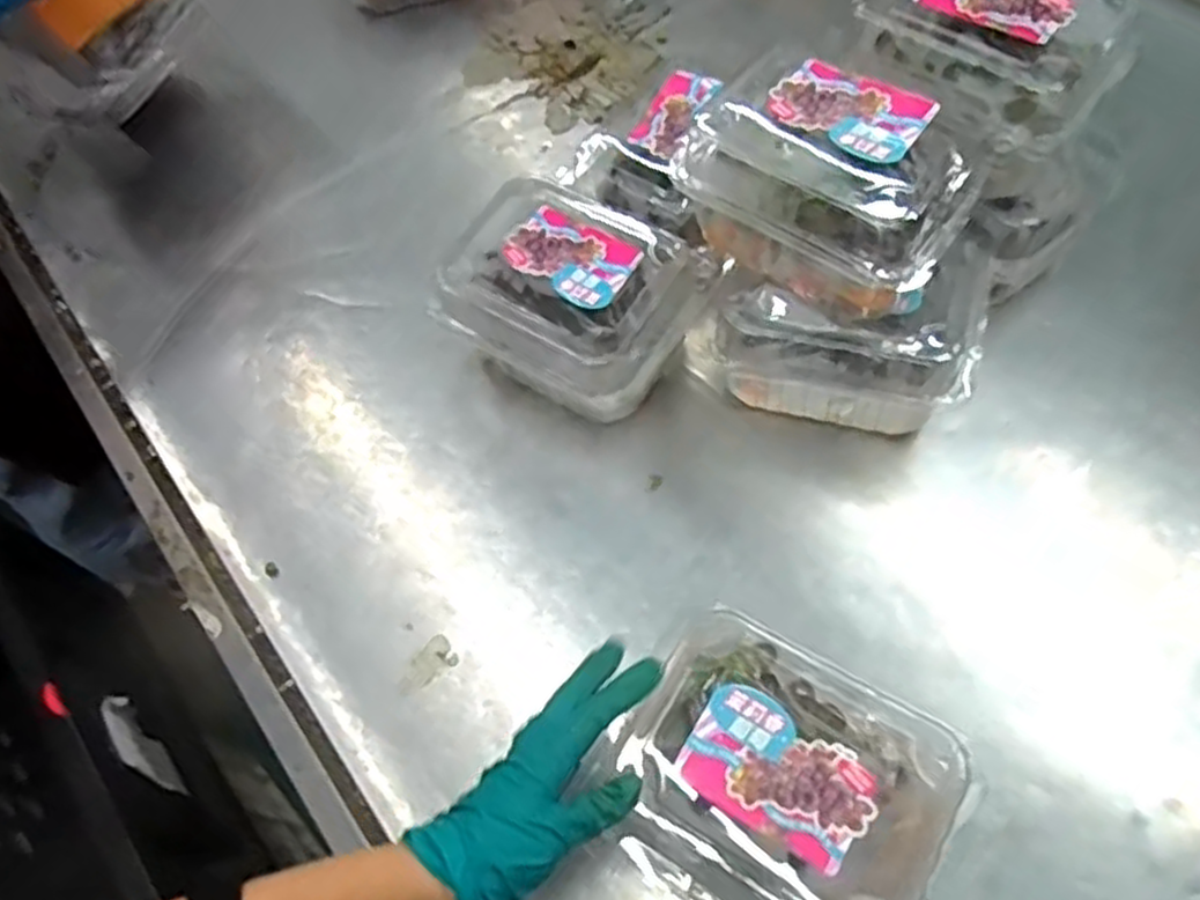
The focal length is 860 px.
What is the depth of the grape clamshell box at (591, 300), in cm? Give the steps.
Endpoints: (467, 229), (673, 354)
Physical size ~ 18.4 cm
Size in pixels = sqrt((673 - 467)**2 + (354 - 229)**2) = 241 px
Distance from the camera = focal length * physical size / size in pixels = 860 * 18.4 / 241 = 65.7 cm
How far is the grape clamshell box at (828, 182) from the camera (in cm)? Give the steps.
Endpoints: (698, 113), (953, 241)
Physical size ~ 18.4 cm
Size in pixels = sqrt((953 - 698)**2 + (241 - 113)**2) = 285 px
Distance from the camera = focal length * physical size / size in pixels = 860 * 18.4 / 285 = 55.5 cm
